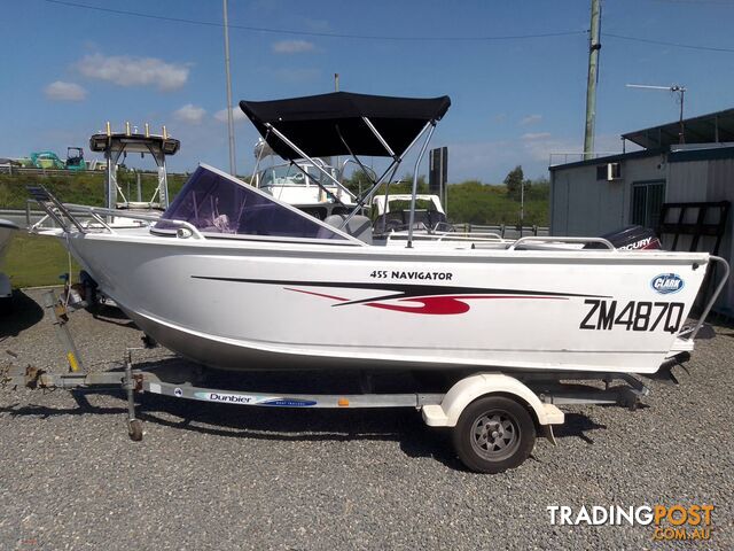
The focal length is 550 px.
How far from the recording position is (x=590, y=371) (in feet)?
12.2

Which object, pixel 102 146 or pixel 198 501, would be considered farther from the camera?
pixel 102 146

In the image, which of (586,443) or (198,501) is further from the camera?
(586,443)

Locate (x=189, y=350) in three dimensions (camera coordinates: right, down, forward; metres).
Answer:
(-1.25, 0.53, 3.87)

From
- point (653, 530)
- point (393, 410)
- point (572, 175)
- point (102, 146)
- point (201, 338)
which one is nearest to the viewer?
point (653, 530)

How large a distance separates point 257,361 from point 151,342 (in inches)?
50.6

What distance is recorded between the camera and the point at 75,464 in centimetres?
362

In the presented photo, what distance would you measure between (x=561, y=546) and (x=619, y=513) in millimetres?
534

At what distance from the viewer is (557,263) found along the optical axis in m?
3.47

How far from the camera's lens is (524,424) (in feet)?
11.8

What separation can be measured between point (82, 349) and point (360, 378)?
3.81 meters

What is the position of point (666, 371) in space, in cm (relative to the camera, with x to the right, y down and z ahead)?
(217, 69, 395)

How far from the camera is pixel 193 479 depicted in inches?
136

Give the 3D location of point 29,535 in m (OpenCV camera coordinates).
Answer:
(-1.78, 1.37, 2.88)

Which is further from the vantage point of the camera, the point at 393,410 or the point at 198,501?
the point at 393,410

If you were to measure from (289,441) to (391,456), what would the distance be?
0.76m

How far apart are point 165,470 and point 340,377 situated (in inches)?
79.3

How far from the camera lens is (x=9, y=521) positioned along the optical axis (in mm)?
2998

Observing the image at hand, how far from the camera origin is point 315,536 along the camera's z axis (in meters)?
2.93

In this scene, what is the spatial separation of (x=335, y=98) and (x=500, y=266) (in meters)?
1.69

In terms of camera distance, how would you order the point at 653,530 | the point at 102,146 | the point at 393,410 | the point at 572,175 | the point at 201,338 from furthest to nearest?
1. the point at 572,175
2. the point at 102,146
3. the point at 393,410
4. the point at 201,338
5. the point at 653,530

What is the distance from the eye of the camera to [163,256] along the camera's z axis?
3.48 m

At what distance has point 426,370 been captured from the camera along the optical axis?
3.84m
